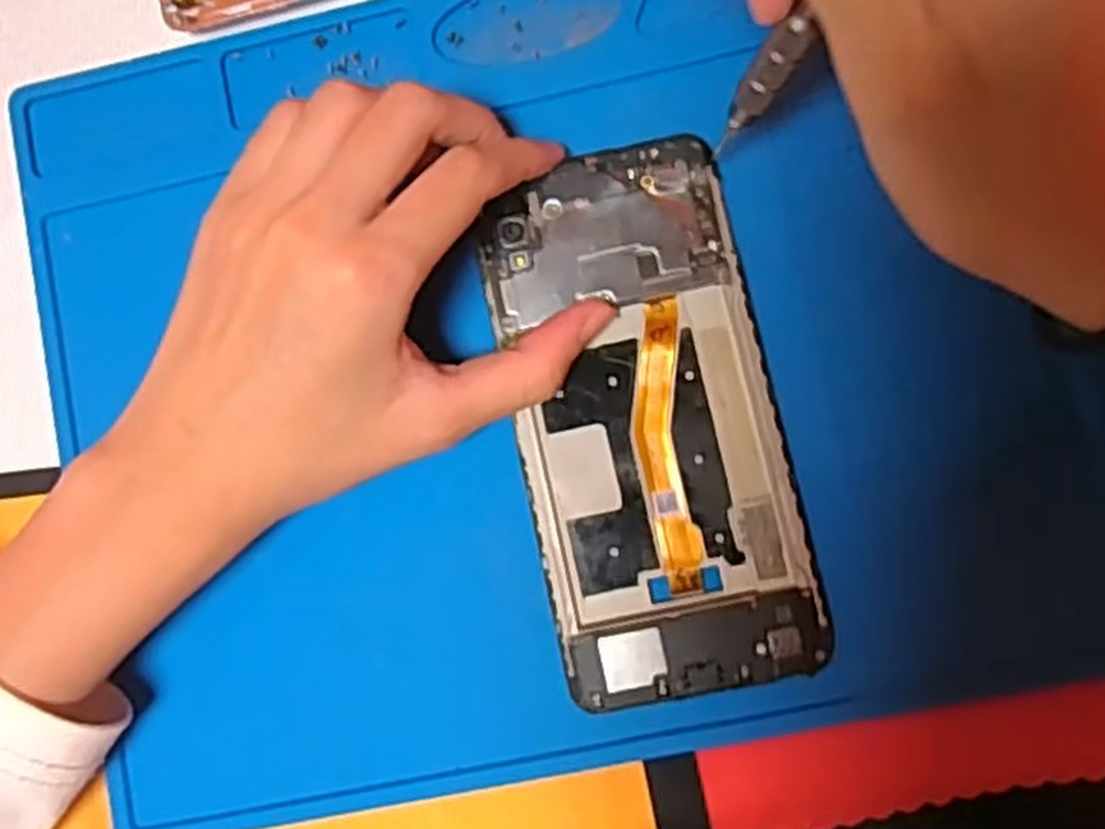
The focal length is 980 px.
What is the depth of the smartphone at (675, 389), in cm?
27.1
